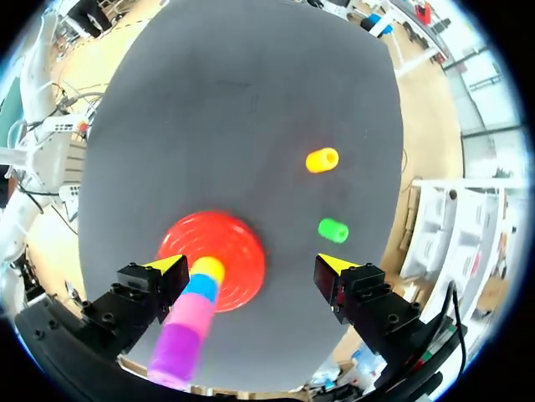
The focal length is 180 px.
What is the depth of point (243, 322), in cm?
27.6
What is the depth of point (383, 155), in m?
0.273
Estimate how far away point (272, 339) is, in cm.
28.2
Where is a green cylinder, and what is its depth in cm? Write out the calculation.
Position in the image: (333, 229)
Edge pixels: (329, 241), (337, 221)
Size in the image = √((337 − 329)² + (241 − 221)²) = 22 px
Actual size ≈ 3.1 cm
Depth = focal length × actual size ÷ size in the image = 180 × 3.1 ÷ 22 = 25.4 cm
